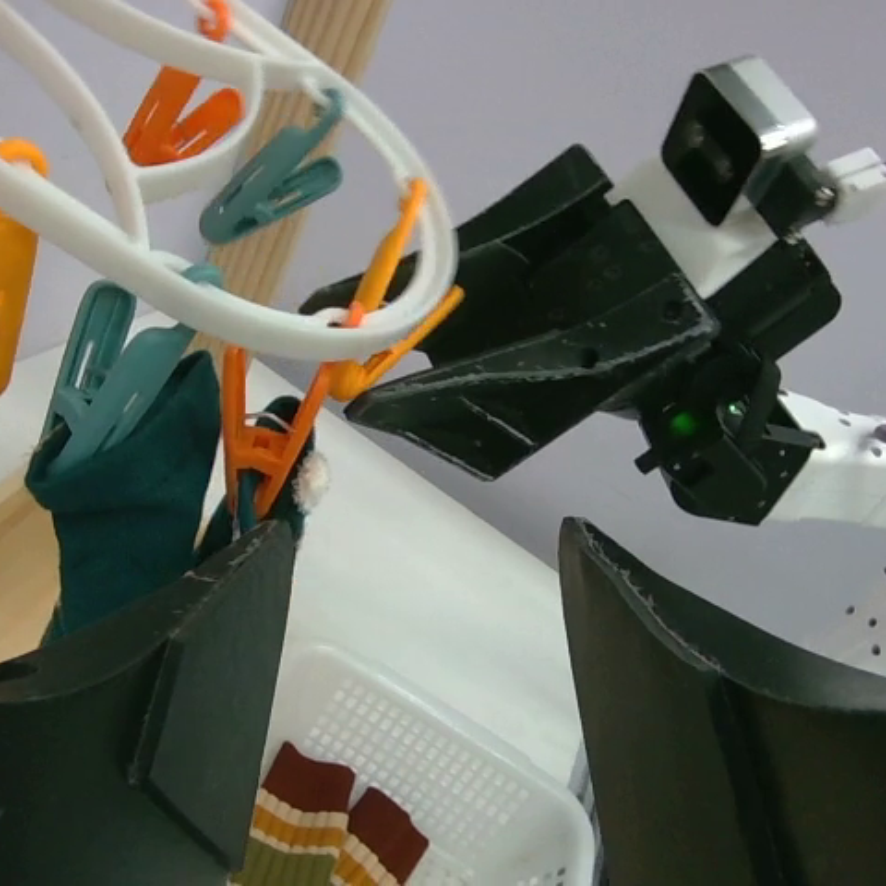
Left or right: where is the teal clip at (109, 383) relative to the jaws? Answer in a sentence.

Relative to the gripper, the teal clip at (109, 383) is on the left.

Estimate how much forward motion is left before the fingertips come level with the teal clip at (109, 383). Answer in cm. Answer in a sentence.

Projected onto the approach axis, the distance from the fingertips to the teal clip at (109, 383) comes to 4.6 centimetres.

